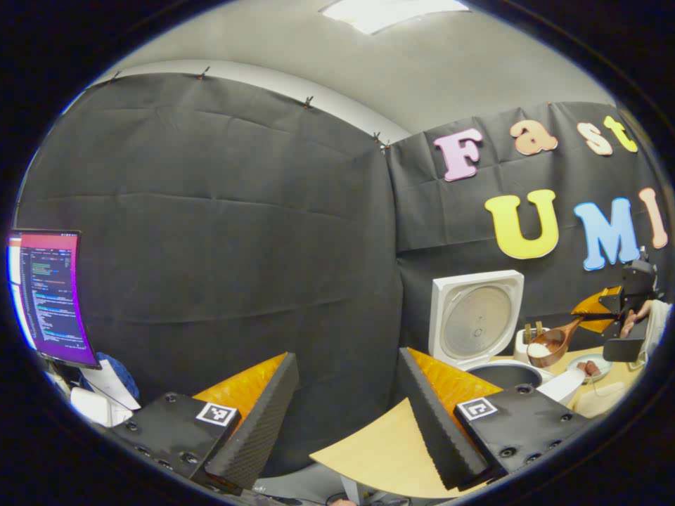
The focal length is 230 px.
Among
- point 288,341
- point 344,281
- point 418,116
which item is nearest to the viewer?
point 288,341

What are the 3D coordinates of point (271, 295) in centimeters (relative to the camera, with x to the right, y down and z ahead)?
(-21.3, 15.6, 69.3)

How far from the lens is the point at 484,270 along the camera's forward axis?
0.833 m

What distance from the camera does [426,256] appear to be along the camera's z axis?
42.44 inches

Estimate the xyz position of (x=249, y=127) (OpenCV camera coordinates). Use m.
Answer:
(-0.345, -0.554, 0.697)

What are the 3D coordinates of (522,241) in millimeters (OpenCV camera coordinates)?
(763, -57, 698)

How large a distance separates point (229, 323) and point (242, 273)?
0.179 meters

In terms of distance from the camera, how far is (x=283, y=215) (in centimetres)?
76.8

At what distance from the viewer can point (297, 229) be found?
2.639 feet

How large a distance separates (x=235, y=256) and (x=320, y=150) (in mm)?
687

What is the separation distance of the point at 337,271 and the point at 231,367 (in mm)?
581

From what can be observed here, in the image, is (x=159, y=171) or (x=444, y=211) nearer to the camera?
(x=159, y=171)

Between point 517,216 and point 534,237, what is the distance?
13.1cm

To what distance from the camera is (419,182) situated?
46.00 inches

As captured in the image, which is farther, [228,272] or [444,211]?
[444,211]

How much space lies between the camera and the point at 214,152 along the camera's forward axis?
1.963ft

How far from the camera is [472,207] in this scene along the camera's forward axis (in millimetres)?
909

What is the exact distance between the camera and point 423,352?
3.255ft

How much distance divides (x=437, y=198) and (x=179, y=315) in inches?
48.61

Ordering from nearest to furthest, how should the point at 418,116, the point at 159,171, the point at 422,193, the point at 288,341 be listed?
the point at 159,171 < the point at 288,341 < the point at 422,193 < the point at 418,116

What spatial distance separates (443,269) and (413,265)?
177mm

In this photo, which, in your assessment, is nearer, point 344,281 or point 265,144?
point 265,144

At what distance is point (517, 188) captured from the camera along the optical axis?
726mm
